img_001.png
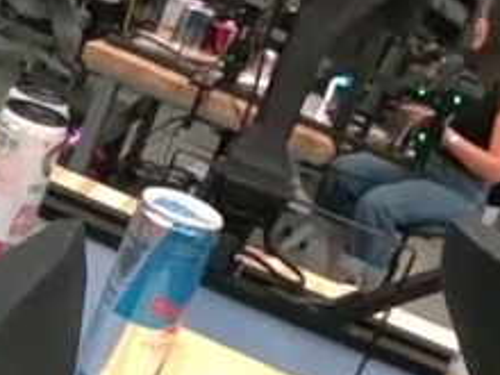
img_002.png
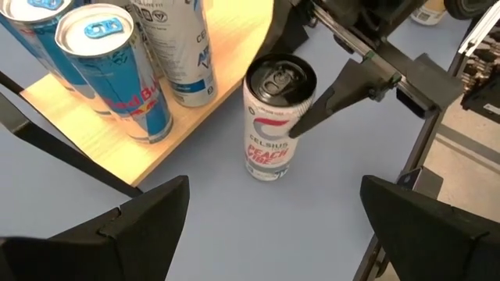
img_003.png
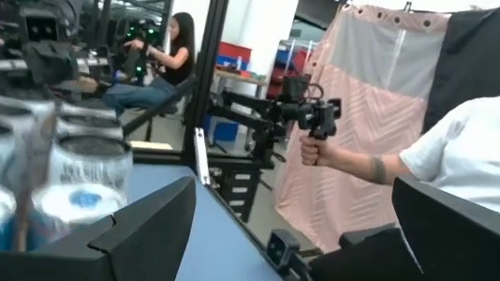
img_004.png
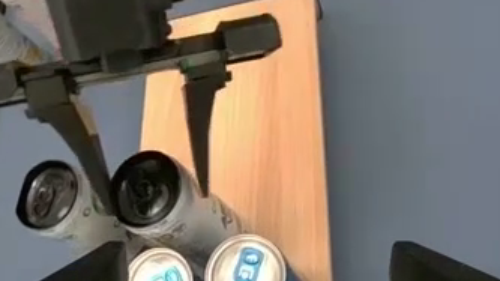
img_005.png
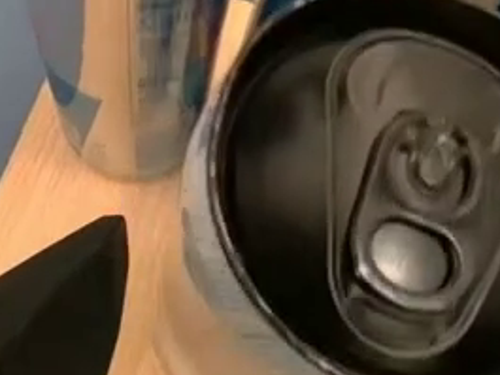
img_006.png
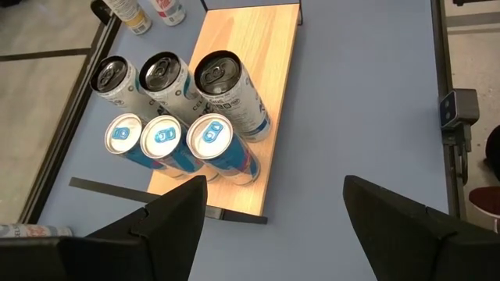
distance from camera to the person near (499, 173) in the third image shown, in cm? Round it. 57 cm
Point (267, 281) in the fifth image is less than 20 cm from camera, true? yes
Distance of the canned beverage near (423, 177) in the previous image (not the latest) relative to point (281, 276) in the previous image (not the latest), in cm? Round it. 2 cm
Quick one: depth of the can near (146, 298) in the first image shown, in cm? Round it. 42 cm
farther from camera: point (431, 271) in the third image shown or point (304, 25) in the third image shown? point (304, 25) in the third image shown
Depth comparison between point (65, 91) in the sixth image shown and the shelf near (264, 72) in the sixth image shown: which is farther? point (65, 91) in the sixth image shown
